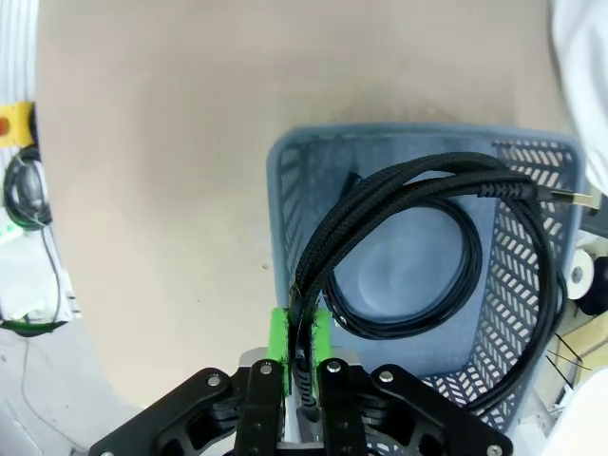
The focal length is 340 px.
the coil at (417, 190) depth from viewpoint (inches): 5
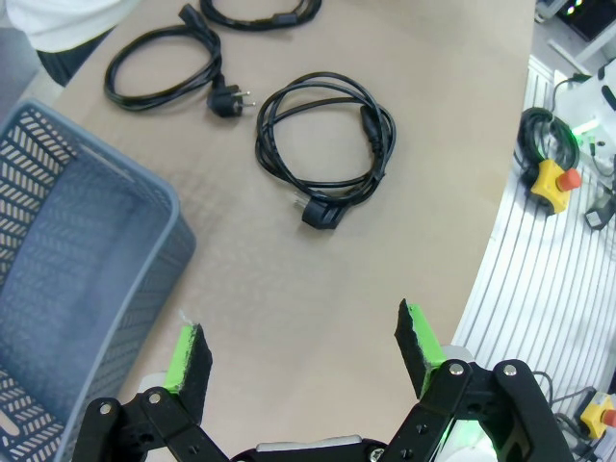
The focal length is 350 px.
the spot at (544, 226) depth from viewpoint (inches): 23
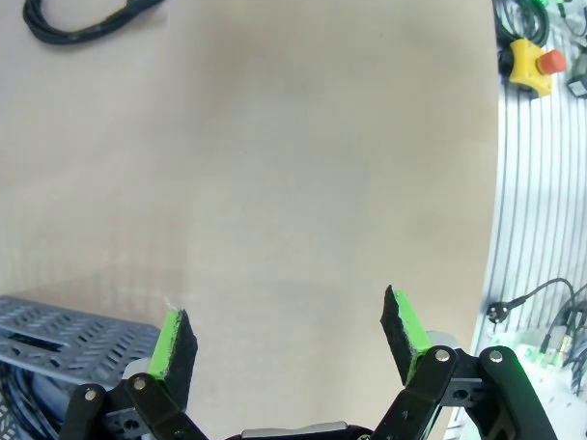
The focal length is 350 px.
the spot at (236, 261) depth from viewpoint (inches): 12
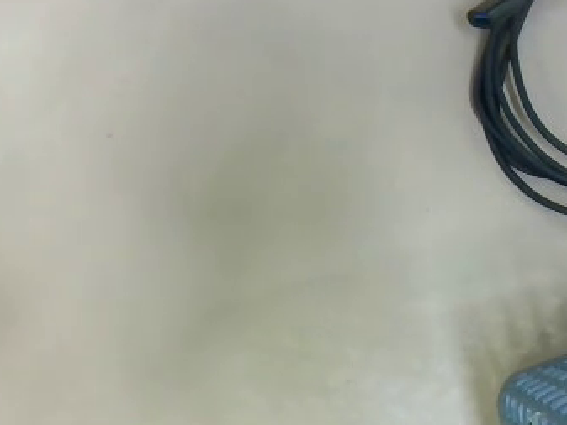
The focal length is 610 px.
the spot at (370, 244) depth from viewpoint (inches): 12
